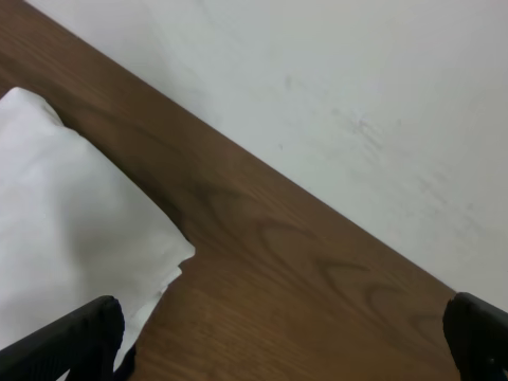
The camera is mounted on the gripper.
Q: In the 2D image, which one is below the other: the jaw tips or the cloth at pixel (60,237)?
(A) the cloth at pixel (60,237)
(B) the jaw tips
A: (B)
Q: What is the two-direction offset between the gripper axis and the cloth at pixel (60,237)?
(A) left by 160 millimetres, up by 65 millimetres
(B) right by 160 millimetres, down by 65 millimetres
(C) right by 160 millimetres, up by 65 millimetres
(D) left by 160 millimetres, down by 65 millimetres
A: (D)
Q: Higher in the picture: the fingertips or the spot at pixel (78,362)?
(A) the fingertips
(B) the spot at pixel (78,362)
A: (A)
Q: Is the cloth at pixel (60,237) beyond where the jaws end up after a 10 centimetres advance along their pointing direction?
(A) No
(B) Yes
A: (B)
